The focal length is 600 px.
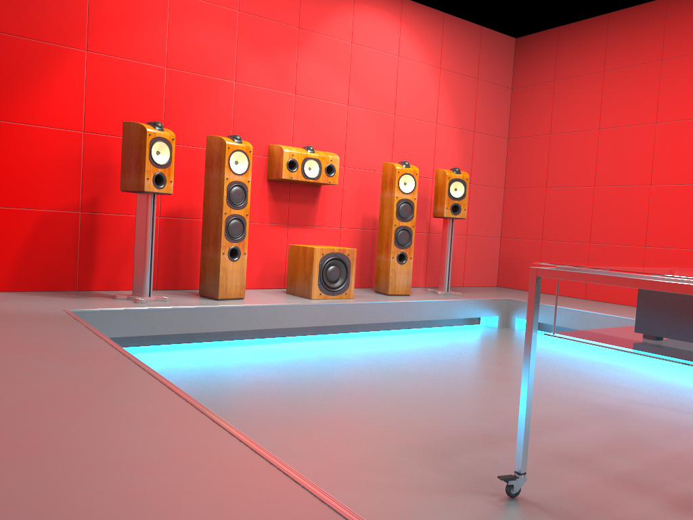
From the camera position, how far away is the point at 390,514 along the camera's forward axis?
160 cm

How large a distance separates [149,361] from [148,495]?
2.15m

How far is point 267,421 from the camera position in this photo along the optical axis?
2.29m

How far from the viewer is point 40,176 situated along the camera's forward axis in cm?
363

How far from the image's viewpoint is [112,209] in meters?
3.89

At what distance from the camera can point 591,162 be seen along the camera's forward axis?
17.4 ft

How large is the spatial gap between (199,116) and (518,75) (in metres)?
3.38

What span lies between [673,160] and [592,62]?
1197 millimetres

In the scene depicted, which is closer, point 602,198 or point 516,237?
point 602,198

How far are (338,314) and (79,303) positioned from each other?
1.59 m

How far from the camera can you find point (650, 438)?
237 cm

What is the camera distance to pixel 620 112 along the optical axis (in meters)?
5.10

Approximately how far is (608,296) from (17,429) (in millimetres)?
4827

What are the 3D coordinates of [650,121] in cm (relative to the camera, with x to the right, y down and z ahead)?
(247, -113, 489)

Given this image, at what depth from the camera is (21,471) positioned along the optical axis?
1.15 m

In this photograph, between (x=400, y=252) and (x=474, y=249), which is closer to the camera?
(x=400, y=252)

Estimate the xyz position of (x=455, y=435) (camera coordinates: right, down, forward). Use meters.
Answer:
(0.41, 0.66, 2.27)

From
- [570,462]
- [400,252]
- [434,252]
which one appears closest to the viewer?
[570,462]

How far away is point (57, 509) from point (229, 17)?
3.89 m

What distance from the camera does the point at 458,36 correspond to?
5548 millimetres

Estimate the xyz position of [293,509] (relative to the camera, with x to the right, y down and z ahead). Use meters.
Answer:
(-0.09, 0.44, 1.07)

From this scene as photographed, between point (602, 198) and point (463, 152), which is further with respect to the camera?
point (463, 152)

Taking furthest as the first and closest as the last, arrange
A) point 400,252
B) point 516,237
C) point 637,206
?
1. point 516,237
2. point 637,206
3. point 400,252
